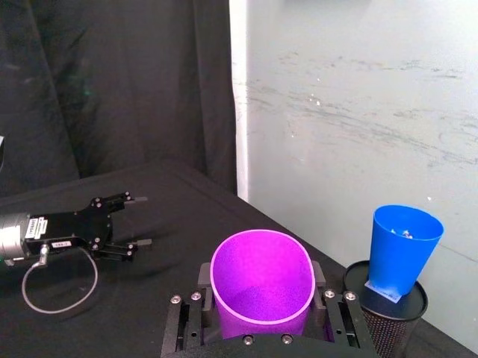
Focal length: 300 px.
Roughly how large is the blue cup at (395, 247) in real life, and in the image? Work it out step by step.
Physical size ~ 9.6 cm
Endpoints: (376, 288), (415, 208)
Apparent size = sqrt((415 - 376)**2 + (288 - 208)**2) = 89 px
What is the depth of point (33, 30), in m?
0.643
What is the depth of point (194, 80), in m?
0.875
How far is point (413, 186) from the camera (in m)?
0.620
